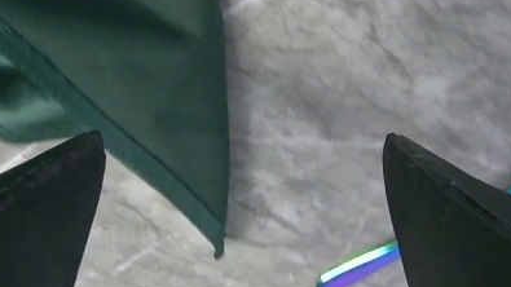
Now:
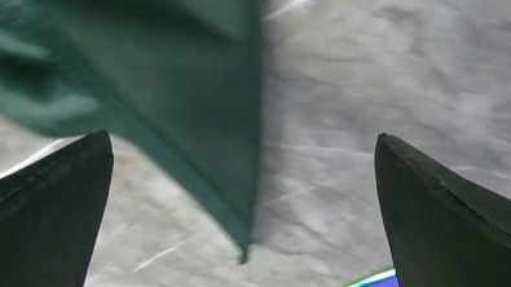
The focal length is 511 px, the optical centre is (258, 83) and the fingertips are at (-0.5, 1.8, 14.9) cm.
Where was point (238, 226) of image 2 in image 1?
[212, 222]
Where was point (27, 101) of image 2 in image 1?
out of view
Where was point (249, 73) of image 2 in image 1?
[212, 68]
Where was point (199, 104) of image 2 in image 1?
[163, 98]
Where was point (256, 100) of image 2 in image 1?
[223, 95]
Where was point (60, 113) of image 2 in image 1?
[26, 119]
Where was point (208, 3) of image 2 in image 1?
[167, 0]
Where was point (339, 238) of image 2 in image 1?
[311, 227]
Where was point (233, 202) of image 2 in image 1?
[205, 198]
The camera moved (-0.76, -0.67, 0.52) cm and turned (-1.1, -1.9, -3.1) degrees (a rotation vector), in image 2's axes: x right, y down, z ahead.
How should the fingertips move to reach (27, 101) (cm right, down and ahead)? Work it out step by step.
In image 1: out of view, so can't triangulate
Depth by eye ~ 21.2 cm
Right of the camera = (x - centre x) * depth / focal length = (27 - 258) * 21.2 / 511 = -9.6 cm
Down from the camera = (y - centre y) * depth / focal length = (101 - 83) * 21.2 / 511 = 0.7 cm
Offset = (right, down, depth) - fingertips = (-9.6, 0.7, 21.2) - (-0.5, 1.8, 14.9) = (-9.1, -1.1, 6.3) cm
Between the fingers? no
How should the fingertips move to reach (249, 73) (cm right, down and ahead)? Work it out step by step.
In image 1: (212, 68)
Lens distortion: small
Corrected for the turn = (212, 68) rotated by (1.1, 1.9, 3.1) degrees = (230, 56)
Parallax in x = 230 - 249 = -19 px
Pixels from centre = 230 - 258 = -28 px
Depth = (focal length * move right - pixels from centre * move ahead) / parallax = (511 * (-0.76) - (-28) * 0.52) / (-19) = (-388.36 - (-14.56)) / (-19) = -373.8 / (-19) = 19.7 cm
Right of the camera = (x - centre x) * depth / focal length = (249 - 258) * 19.7 / 511 = -0.3 cm
Down from the camera = (y - centre y) * depth / focal length = (73 - 83) * 19.7 / 511 = -0.4 cm
Offset = (right, down, depth) - fingertips = (-0.3, -0.4, 19.7) - (-0.5, 1.8, 14.9) = (0.2, -2.2, 4.8) cm
Between the fingers? no
